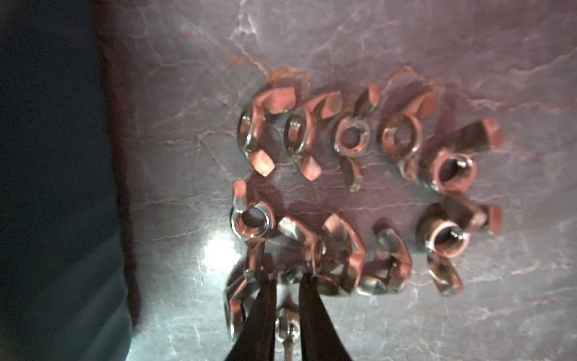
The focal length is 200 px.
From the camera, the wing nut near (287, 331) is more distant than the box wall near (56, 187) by five centimetres.
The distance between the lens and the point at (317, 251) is nine centimetres.
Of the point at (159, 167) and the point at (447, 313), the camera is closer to the point at (159, 167).
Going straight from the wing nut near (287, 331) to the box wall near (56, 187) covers eleven centimetres.
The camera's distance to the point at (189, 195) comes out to nine centimetres.
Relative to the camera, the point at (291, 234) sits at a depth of nine centimetres.
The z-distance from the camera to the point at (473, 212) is seven centimetres.
